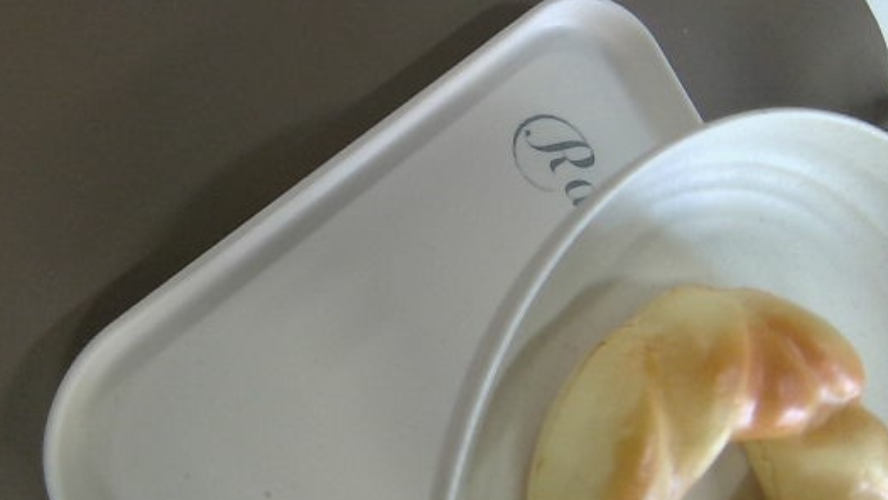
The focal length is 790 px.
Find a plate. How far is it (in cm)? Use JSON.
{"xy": [782, 200], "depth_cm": 20.3}
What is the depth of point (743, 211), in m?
0.20
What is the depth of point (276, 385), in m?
0.22
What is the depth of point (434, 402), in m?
0.24
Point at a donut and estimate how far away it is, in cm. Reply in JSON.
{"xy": [711, 367], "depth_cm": 17.3}
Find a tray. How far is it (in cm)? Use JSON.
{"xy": [254, 426], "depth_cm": 22.0}
